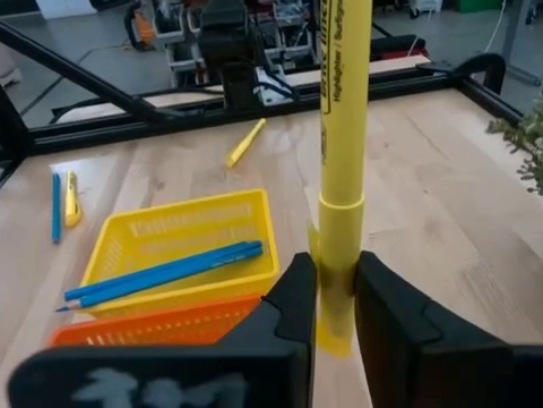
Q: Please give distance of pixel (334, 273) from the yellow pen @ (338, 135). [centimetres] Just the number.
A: 4.0
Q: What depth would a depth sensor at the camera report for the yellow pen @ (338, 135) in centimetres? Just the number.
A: 8.3
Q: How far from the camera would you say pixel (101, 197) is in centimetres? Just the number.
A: 48.6
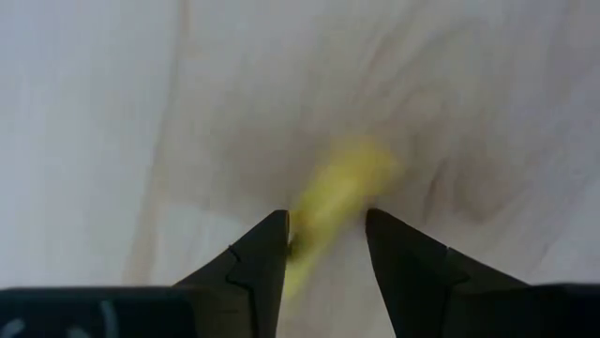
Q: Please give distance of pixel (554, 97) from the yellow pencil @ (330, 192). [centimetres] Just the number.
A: 7.9
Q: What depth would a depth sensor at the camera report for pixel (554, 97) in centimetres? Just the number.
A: 9.6
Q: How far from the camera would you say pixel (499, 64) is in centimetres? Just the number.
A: 9.5
